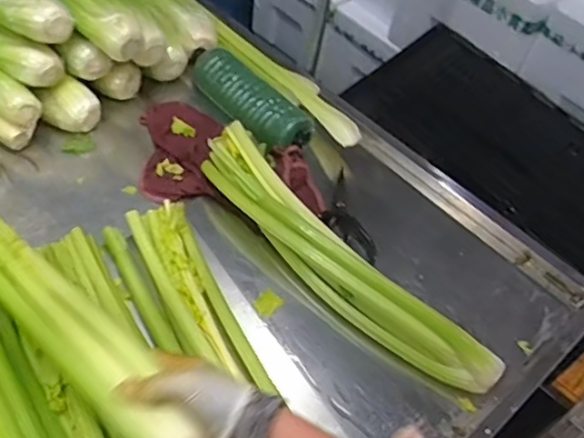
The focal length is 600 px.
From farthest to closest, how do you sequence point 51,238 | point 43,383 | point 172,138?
point 172,138 > point 51,238 > point 43,383

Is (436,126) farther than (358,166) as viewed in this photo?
Yes

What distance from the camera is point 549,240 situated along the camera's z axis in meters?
0.98

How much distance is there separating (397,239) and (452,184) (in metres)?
0.12

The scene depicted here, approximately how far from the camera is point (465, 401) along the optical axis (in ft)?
2.14

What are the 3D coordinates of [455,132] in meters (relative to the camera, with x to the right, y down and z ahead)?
(0.288, -0.153, 1.082)

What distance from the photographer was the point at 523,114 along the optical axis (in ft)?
3.63

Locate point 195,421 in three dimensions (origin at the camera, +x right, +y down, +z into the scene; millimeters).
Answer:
(-76, 160, 465)

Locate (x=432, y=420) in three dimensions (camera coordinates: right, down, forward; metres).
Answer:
(0.147, 0.212, 0.637)

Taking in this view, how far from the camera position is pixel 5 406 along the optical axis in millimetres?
470

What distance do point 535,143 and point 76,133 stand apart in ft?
2.54

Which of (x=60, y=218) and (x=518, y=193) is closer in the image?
(x=60, y=218)

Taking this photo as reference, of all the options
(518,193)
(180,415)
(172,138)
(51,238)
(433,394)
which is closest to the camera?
(180,415)

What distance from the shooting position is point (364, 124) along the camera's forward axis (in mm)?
886

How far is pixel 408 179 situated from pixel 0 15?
0.59 m

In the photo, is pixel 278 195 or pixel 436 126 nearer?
pixel 278 195

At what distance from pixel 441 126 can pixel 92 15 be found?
62.1 cm

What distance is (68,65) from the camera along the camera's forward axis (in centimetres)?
81.2

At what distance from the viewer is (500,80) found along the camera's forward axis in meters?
1.12

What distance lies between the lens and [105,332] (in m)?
0.53

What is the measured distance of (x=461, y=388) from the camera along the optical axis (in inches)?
25.63

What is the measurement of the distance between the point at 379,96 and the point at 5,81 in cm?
63.4

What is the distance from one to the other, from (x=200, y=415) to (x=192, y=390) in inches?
0.87
